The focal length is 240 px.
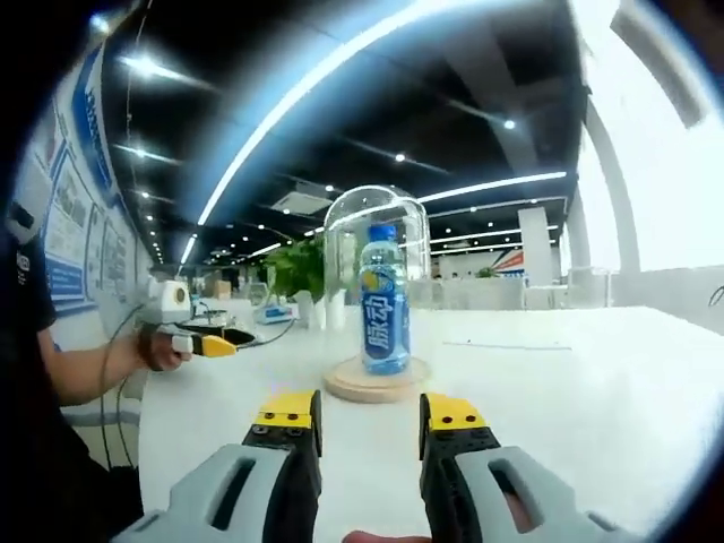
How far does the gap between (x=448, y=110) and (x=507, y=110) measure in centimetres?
76.8

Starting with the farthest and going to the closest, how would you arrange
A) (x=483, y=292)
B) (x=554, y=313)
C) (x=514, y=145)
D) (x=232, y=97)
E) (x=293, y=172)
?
(x=293, y=172)
(x=514, y=145)
(x=232, y=97)
(x=483, y=292)
(x=554, y=313)

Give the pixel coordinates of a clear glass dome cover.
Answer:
[375, 226]

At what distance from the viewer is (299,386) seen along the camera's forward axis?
30.2 cm

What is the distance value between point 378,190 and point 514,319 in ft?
2.254

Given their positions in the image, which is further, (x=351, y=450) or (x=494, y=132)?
(x=494, y=132)

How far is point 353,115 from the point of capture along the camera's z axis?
7.726ft

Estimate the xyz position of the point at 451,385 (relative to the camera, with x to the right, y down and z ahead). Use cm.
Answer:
(10.8, 14.4, 28.8)

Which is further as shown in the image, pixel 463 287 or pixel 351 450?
pixel 463 287

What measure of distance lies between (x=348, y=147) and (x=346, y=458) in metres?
3.413

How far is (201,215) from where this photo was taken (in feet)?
13.293

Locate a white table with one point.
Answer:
[588, 396]

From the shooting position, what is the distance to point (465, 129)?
2506mm

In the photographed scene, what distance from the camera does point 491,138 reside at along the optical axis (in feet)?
8.473

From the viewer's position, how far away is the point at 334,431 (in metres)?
0.193

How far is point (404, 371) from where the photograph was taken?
12.40 inches

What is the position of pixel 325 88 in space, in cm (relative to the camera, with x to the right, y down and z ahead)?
(-48.3, -198.3, 188.8)

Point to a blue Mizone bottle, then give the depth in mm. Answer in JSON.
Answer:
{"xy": [385, 299], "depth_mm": 305}

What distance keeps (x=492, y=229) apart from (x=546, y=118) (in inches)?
123.86

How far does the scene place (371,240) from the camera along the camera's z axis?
331mm
